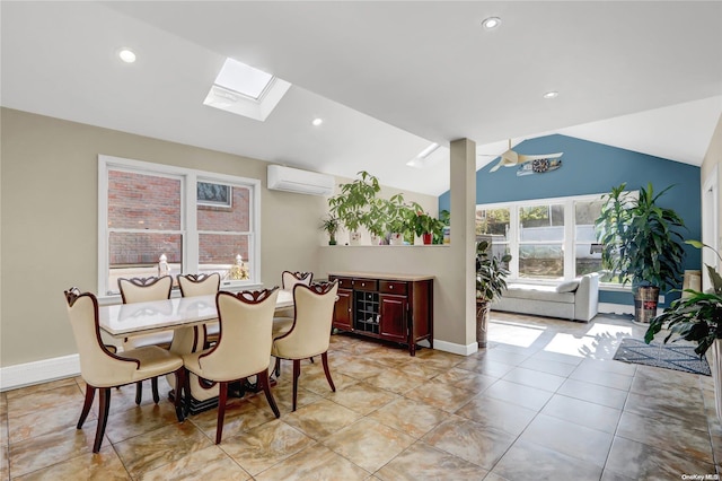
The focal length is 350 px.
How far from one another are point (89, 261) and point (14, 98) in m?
1.64

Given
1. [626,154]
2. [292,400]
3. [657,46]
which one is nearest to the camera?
[657,46]

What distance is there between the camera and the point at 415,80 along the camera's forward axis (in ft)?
9.07

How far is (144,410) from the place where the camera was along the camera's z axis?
9.10 ft

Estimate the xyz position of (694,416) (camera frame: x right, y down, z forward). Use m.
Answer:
(2.46, 1.30, 2.60)

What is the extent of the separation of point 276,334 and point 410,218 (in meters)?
2.54

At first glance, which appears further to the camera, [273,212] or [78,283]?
[273,212]

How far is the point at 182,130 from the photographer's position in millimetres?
4207

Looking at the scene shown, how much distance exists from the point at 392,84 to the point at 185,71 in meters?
2.12

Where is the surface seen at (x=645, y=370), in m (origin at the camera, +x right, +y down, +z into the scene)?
(2.88, 1.32, 3.55)

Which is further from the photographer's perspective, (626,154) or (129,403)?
(626,154)

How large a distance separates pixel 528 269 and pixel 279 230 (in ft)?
18.2

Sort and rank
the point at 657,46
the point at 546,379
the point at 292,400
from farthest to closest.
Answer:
the point at 546,379 > the point at 292,400 > the point at 657,46

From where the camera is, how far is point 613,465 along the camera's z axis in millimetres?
2025

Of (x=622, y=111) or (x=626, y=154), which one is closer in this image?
(x=622, y=111)

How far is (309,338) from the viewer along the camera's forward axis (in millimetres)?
2959

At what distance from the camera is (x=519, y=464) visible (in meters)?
2.05

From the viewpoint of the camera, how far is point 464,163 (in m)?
4.18

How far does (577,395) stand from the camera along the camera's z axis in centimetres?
299

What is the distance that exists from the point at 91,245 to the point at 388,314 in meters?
3.39

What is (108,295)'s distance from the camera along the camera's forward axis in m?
3.91

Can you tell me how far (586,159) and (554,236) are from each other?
1624 millimetres

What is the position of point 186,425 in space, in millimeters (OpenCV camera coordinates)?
(-1261, 1334, 2543)
